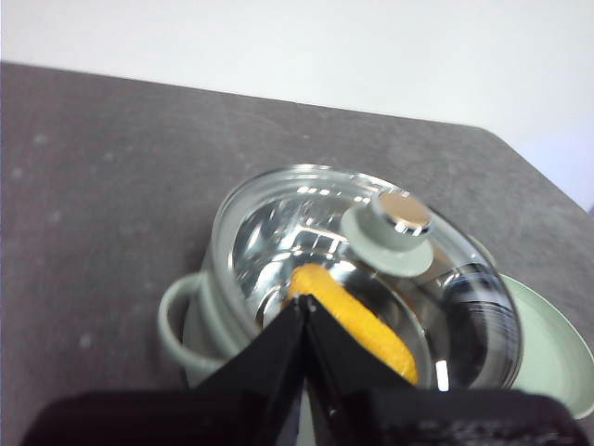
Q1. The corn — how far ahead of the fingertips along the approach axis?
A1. 7.0 inches

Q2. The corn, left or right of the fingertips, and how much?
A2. 1.6 inches to the right

